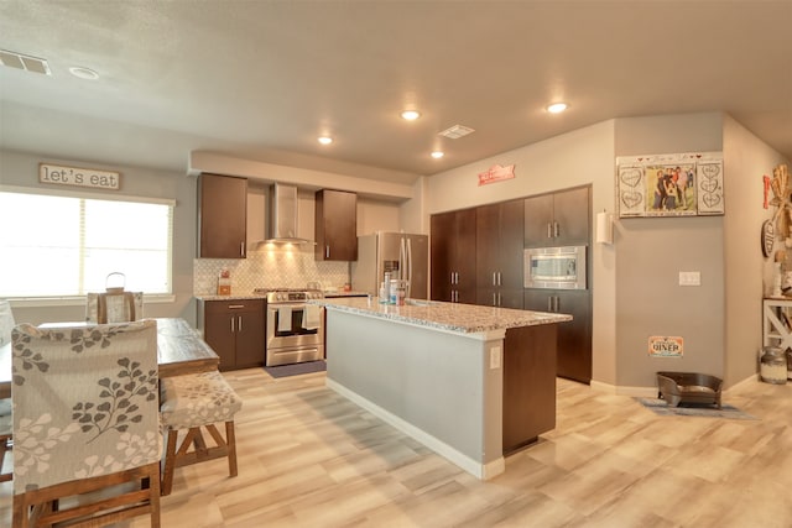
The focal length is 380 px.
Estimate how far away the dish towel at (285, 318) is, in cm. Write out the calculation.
Edge pixels: (285, 306), (284, 331)
True size ≈ 32.9 cm
Size in pixels = √((285 - 284)² + (331 - 306)²) = 25 px
Distance = focal length × true size / size in pixels = 380 × 32.9 / 25 = 500.1 cm
